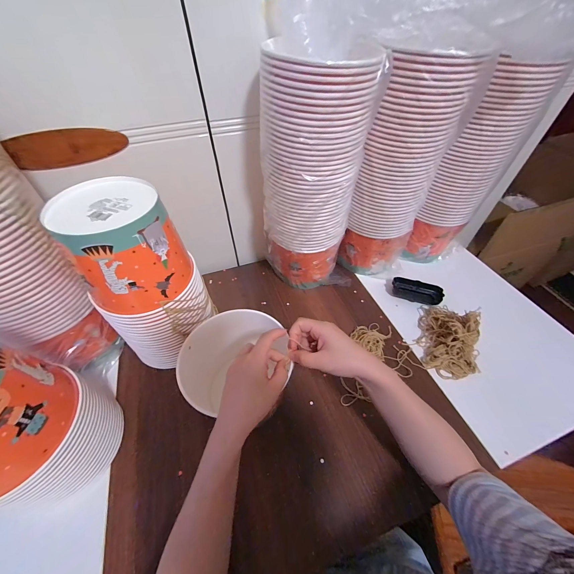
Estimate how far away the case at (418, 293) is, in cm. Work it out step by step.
Edge pixels: (391, 283), (444, 296)
Real size ≈ 12.9 cm
Size in the image = sqrt((444 - 391)^2 + (296 - 283)^2) = 55 px
Focal length ≈ 260 px
Distance = focal length * real size / size in the image = 260 * 12.9 / 55 = 61.0 cm
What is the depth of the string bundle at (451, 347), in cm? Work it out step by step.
Edge pixels: (444, 307), (444, 378)
Real size ≈ 14.3 cm
Size in the image = 378 - 307 = 71 px
Distance = focal length * real size / size in the image = 260 * 14.3 / 71 = 52.4 cm
